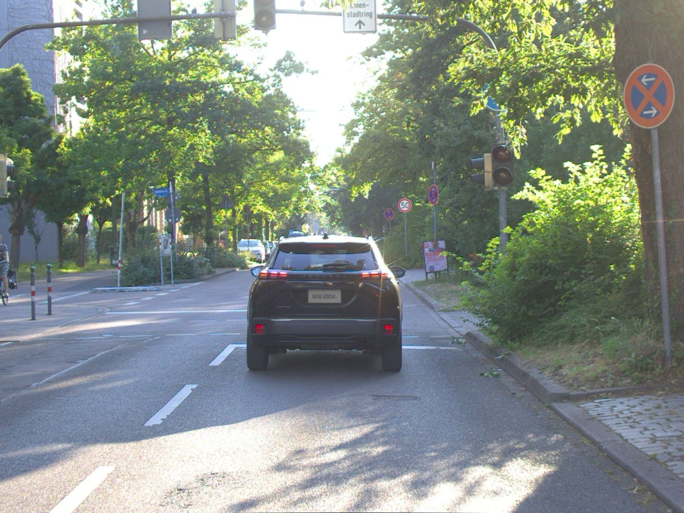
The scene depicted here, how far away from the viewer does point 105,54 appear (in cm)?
5476

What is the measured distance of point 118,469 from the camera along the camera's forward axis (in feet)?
32.3

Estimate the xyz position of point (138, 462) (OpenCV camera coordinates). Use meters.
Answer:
(-1.40, 1.41, 10.08)

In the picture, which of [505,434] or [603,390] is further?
[603,390]

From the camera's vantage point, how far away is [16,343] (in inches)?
911

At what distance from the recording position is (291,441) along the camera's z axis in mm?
11285

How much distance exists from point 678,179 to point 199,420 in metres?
5.10

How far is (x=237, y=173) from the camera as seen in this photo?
241 feet

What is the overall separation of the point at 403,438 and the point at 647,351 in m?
3.88

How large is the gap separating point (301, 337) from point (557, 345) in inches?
147

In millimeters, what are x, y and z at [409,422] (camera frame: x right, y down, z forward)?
(572, 1403, 12468)

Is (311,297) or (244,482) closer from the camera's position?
(244,482)

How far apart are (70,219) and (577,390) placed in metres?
55.3

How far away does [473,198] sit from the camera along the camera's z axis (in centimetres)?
3705

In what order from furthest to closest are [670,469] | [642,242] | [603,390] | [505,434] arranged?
[642,242] > [603,390] > [505,434] > [670,469]

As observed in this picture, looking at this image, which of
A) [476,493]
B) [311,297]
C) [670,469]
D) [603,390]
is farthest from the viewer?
[311,297]

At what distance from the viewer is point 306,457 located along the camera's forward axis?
34.5 feet

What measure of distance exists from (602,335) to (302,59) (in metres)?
41.1

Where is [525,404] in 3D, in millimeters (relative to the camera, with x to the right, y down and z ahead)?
(1758, 1410, 14048)

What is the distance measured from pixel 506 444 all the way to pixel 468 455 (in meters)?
0.66

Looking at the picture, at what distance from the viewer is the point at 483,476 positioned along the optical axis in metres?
9.66

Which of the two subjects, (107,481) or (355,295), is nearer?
(107,481)

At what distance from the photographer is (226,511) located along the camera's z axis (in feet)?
27.3
